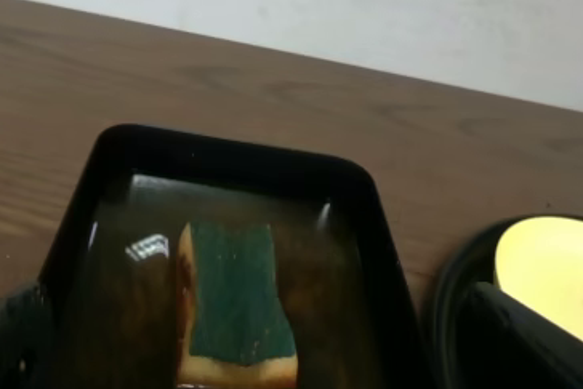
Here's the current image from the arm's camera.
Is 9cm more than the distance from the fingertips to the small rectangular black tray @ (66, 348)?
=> no
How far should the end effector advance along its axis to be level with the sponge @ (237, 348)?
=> approx. 9.9cm
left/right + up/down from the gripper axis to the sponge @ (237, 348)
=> left 0.8cm, down 12.6cm
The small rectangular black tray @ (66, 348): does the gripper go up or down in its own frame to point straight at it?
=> down
